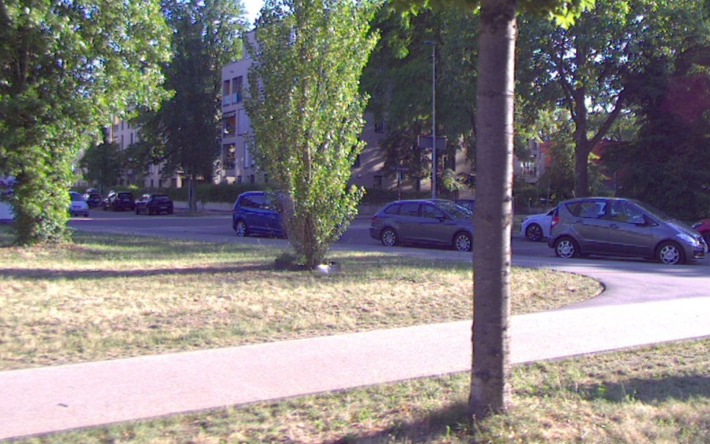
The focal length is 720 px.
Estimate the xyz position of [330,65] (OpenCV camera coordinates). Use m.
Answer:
(-0.39, -2.53, 12.11)

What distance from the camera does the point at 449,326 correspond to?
7.81m

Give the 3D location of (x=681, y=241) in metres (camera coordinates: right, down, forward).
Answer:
(7.78, 0.46, 16.88)

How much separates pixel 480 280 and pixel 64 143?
44.1 ft

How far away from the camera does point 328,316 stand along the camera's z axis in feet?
28.2

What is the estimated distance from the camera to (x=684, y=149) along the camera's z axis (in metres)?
28.6

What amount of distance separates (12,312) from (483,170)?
587 centimetres

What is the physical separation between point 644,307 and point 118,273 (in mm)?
7403

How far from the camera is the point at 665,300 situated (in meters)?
9.89

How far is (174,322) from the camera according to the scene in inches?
314

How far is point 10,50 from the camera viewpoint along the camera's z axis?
1440 centimetres

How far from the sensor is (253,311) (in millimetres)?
8552

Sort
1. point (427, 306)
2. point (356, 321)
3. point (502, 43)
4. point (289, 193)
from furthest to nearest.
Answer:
1. point (289, 193)
2. point (427, 306)
3. point (356, 321)
4. point (502, 43)

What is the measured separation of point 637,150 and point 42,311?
27.1m

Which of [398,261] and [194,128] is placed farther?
[194,128]

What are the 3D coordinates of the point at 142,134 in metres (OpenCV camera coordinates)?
(-22.02, -8.79, 76.28)

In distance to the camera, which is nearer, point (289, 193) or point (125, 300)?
point (125, 300)

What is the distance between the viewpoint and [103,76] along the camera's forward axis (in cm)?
1523

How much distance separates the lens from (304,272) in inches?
448

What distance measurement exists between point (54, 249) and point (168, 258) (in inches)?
98.6

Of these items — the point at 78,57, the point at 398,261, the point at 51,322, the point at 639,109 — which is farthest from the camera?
the point at 639,109

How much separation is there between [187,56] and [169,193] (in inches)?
720
